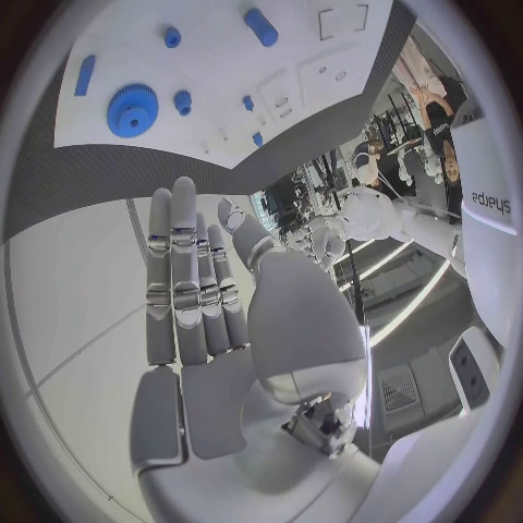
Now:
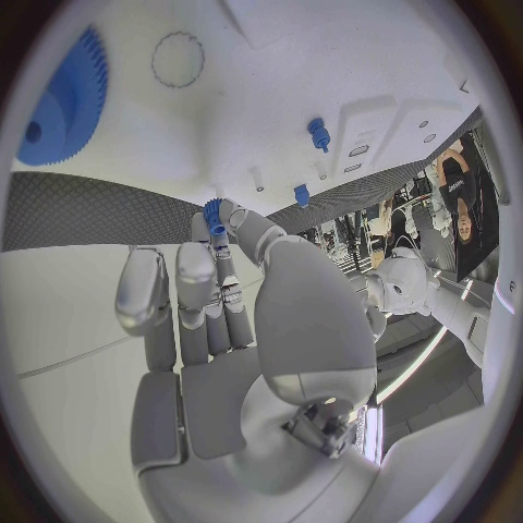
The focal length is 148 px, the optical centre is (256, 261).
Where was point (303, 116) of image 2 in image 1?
[236, 98]
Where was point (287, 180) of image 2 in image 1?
[243, 132]
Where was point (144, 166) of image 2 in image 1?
[166, 137]
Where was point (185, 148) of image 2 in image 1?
[185, 126]
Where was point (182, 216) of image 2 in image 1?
[183, 167]
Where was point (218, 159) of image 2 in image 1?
[200, 128]
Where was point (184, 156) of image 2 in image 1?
[184, 130]
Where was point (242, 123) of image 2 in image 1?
[208, 110]
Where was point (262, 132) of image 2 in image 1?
[218, 111]
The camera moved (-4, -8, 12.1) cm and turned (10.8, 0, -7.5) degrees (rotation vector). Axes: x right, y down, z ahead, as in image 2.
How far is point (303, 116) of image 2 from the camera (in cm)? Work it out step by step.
Same point in image 1: (236, 98)
Lens distortion: too large to triangulate
Depth ≈ 8.3 cm
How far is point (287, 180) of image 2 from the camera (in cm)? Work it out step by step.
Same point in image 1: (243, 132)
Lens distortion: too large to triangulate
Depth ≈ 17.1 cm
